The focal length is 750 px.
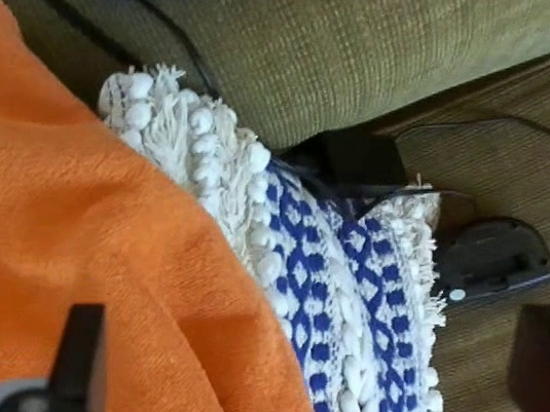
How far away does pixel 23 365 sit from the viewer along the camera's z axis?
1.132ft

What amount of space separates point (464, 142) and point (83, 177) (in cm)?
45.0

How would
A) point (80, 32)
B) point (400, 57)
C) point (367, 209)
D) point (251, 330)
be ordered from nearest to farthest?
point (251, 330) < point (80, 32) < point (400, 57) < point (367, 209)

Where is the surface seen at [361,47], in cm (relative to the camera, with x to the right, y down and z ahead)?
(5.2, -9.9, 49.6)

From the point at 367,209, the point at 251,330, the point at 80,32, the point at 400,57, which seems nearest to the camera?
the point at 251,330

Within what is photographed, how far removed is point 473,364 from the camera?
2.385ft

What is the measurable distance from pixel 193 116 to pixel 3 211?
132 mm

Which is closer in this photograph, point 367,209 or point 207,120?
point 207,120

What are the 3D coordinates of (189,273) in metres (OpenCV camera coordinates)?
(-0.044, 0.035, 0.381)

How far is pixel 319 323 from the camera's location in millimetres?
532

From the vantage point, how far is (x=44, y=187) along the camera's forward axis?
1.161 feet

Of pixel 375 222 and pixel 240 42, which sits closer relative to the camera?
pixel 240 42

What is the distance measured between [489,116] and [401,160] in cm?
9.9

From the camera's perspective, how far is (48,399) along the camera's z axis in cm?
11.2

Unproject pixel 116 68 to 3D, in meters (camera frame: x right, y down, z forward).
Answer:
(-0.095, -0.083, 0.450)

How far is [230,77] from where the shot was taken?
47.6 cm

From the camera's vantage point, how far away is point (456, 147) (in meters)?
0.72

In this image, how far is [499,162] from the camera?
72.3 cm

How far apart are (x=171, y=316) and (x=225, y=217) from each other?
10.7cm

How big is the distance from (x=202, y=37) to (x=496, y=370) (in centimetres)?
44.6

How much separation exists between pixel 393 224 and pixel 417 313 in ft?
0.26

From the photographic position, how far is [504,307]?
2.384 ft

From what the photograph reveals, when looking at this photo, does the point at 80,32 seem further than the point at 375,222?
No
